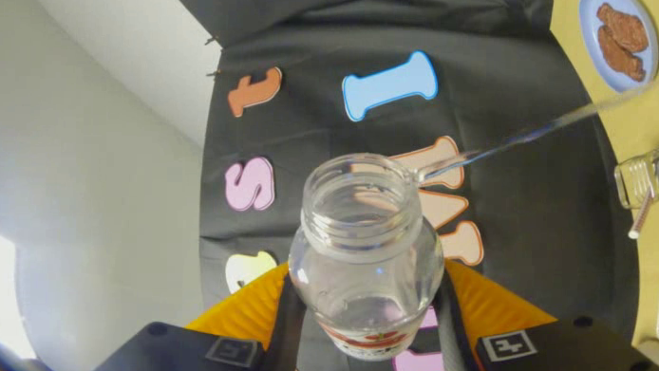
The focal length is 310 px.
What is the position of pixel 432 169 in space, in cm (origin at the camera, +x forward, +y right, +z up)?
(72.6, 24.9, 4.1)

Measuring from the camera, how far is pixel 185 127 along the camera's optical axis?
6.441 ft

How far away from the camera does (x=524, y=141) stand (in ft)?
2.005

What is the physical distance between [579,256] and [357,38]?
98.0 cm

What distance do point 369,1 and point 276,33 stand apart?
40.1cm

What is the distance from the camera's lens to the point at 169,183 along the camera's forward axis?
1.728 metres

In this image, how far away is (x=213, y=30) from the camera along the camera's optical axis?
1021 millimetres

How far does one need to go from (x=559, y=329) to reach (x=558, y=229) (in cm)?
62.8

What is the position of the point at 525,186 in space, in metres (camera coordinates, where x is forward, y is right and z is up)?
(0.593, 0.428, -0.017)

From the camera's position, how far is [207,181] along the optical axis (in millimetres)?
1214

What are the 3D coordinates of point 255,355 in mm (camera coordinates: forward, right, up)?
(77, -23, -58)

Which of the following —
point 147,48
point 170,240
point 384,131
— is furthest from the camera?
point 170,240

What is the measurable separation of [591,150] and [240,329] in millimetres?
750

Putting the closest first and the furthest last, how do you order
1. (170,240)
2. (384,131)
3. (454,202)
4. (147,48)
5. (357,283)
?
1. (357,283)
2. (454,202)
3. (384,131)
4. (147,48)
5. (170,240)

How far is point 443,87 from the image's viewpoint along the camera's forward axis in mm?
763

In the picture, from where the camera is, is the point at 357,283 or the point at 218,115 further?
the point at 218,115

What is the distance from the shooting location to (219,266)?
1.073 meters

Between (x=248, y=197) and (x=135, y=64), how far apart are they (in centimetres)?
114.2

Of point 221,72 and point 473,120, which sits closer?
point 473,120

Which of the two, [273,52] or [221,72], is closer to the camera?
[273,52]

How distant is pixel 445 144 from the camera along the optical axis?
72.4cm

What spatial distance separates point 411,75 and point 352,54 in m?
0.251

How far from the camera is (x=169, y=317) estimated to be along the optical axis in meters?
1.406
